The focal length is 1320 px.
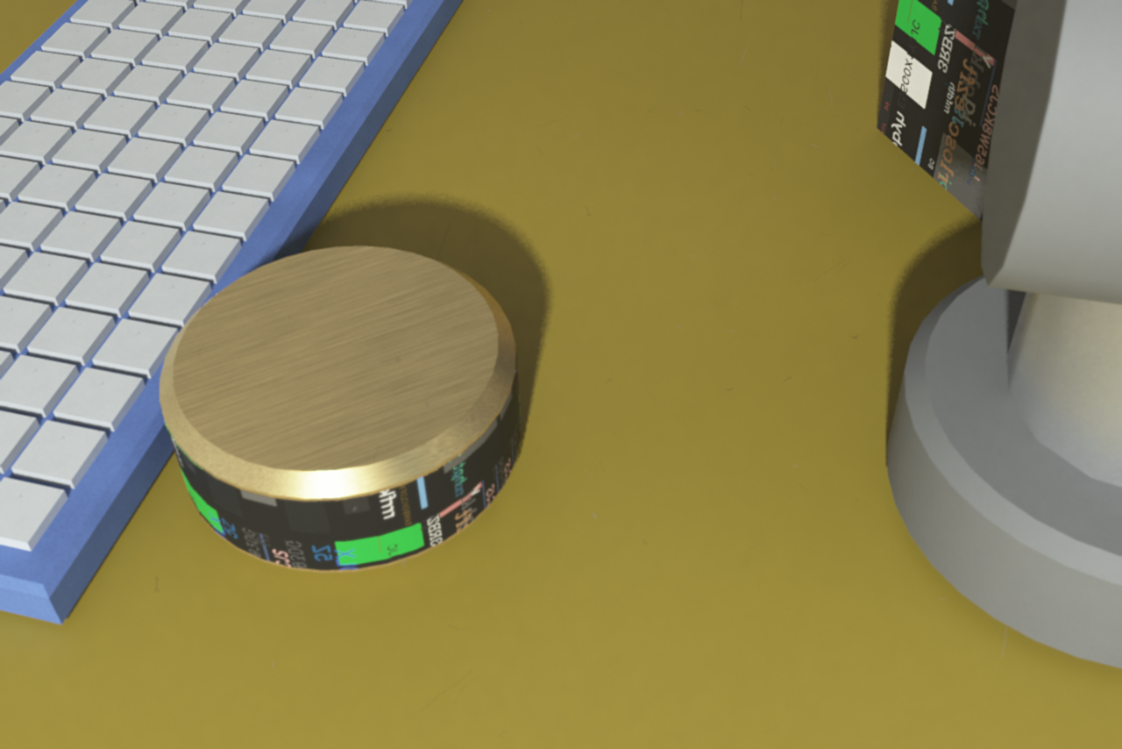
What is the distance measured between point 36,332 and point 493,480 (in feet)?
0.439

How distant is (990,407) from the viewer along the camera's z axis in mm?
296

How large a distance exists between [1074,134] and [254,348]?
18.9cm

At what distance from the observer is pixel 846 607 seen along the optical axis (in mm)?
301

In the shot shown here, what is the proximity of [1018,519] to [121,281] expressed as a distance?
0.782ft

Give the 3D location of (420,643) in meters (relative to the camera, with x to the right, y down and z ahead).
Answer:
(-0.032, 0.060, 0.297)

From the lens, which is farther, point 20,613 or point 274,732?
point 20,613

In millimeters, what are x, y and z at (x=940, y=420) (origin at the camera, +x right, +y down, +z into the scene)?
(84, 10, 294)

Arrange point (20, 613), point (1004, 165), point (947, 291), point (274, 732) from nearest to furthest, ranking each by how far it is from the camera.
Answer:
point (1004, 165) → point (274, 732) → point (20, 613) → point (947, 291)

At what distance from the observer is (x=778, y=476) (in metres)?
0.329

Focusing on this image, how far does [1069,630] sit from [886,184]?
0.173 metres

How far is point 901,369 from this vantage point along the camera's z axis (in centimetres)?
35.5

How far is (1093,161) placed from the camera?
0.217 m

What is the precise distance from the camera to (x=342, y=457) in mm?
290

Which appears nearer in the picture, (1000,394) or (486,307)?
(1000,394)

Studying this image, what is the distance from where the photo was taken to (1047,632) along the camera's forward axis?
28.6cm

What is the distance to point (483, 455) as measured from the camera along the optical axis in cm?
30.5

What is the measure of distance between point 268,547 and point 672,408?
0.361 feet

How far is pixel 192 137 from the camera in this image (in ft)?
1.356

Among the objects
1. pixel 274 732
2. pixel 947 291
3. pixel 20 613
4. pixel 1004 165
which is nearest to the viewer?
pixel 1004 165

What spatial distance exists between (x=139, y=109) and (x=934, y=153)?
0.250 m

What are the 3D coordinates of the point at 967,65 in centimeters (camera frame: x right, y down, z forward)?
(11.7, -8.9, 38.0)
